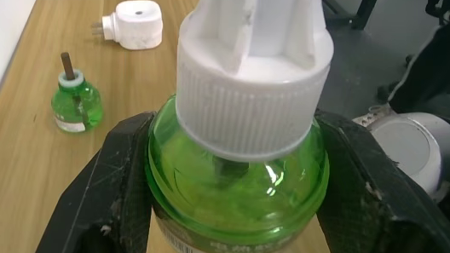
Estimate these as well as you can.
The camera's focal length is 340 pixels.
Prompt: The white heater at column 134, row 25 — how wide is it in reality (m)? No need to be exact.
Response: 0.06 metres.

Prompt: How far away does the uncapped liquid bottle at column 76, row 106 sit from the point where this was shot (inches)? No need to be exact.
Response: 11 inches.

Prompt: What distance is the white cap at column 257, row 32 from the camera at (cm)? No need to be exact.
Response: 6 centimetres.

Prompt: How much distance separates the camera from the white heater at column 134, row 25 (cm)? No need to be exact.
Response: 38 centimetres.

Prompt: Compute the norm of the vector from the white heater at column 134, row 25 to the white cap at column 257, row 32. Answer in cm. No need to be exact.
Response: 34 centimetres.

